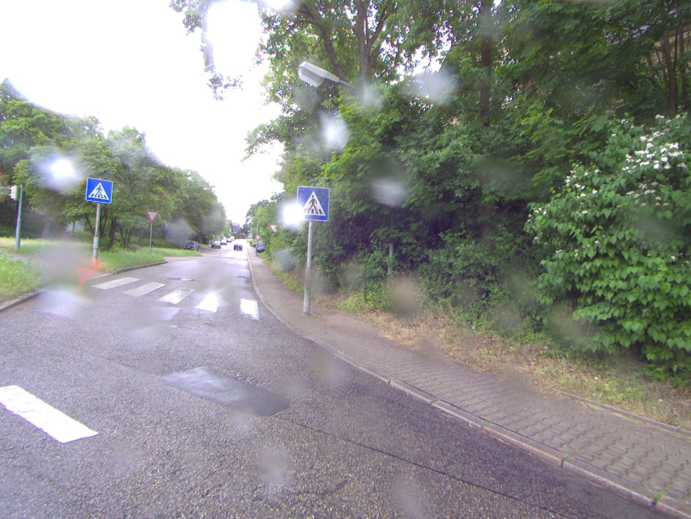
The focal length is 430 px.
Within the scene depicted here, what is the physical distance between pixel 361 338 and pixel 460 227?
13.0 ft

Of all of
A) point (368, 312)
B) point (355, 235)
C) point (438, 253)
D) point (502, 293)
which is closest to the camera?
point (502, 293)

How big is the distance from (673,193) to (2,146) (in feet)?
160

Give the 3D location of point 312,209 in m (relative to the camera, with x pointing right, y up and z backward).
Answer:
(-0.83, 1.24, -11.04)

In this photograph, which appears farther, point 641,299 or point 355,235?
point 355,235

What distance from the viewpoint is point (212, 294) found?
13.8 metres

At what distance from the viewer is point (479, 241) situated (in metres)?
9.43

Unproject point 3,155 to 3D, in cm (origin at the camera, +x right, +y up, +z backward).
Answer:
(-2881, 839, -3708)

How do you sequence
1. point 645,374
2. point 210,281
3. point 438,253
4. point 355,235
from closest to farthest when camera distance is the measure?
1. point 645,374
2. point 438,253
3. point 355,235
4. point 210,281

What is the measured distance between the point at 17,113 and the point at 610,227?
4968cm

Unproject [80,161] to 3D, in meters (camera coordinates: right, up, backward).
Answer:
(-10.74, 3.80, -17.76)

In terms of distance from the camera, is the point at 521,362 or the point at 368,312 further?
the point at 368,312

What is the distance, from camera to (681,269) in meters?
5.15

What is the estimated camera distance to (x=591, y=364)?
6.46 m

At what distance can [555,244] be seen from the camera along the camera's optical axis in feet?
21.3

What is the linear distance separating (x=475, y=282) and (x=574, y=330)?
2261 mm

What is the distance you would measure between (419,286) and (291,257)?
9.69m

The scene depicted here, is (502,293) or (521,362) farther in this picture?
(502,293)

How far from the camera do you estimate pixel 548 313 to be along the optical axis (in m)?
7.23

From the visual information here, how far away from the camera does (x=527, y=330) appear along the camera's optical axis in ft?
25.1

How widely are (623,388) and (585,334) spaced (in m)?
1.19

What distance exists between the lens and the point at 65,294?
1008 centimetres

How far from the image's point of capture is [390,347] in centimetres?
779
